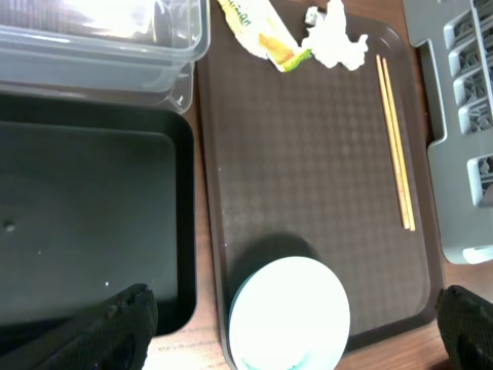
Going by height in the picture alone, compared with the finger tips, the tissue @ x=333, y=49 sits higher.
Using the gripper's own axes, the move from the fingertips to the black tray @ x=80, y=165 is 0.183 m to the left, 0.037 m down and 0.188 m forward.
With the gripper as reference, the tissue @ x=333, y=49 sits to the right.
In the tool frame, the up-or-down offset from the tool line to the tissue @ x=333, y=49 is 0.042 m up.
